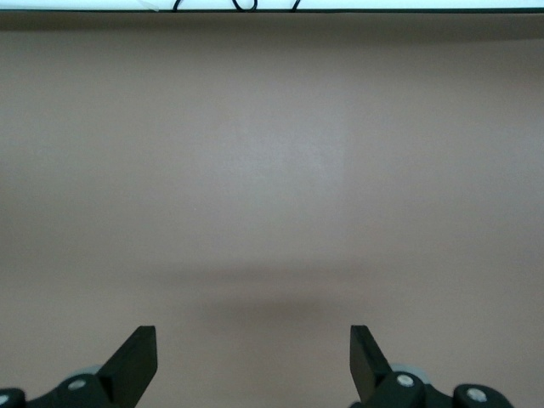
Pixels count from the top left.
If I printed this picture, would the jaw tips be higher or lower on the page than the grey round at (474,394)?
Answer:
higher
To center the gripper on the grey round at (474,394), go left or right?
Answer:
right
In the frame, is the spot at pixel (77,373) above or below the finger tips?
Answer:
below
